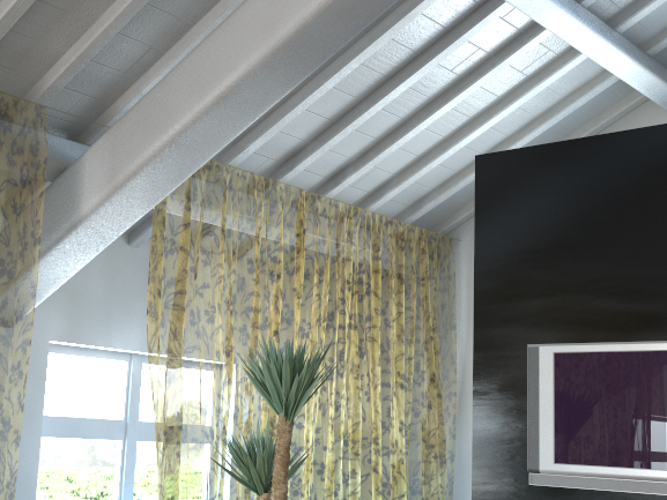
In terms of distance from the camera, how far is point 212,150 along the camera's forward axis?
452 cm

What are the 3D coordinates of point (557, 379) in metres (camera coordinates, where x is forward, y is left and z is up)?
(4.75, -1.01, -0.59)

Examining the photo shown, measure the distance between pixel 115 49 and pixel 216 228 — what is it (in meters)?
7.11

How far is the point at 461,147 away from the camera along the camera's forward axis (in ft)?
20.7

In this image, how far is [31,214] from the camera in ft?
32.0

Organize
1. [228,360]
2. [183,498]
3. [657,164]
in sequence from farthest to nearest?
1. [228,360]
2. [183,498]
3. [657,164]

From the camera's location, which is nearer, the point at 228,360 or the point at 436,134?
the point at 436,134

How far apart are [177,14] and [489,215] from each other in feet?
5.99

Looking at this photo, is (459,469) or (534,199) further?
(459,469)

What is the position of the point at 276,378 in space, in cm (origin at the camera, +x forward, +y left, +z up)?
(402, 22, -50)

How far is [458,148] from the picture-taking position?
6292 millimetres

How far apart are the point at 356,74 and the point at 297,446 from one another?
781 cm

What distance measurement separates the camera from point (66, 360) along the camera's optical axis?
5.78 metres

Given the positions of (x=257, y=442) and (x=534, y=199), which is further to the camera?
(x=534, y=199)

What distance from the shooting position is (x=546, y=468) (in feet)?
15.5

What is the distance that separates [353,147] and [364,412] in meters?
7.83

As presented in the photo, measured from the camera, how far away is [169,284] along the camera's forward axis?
1138 cm

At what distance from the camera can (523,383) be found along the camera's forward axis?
491 centimetres

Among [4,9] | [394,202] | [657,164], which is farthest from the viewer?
[394,202]

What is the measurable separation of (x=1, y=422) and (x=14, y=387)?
421 millimetres

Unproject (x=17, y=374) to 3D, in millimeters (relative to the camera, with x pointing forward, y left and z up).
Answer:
(9548, 2998, -1188)

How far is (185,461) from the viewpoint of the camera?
11193 millimetres

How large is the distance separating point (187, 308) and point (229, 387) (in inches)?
177
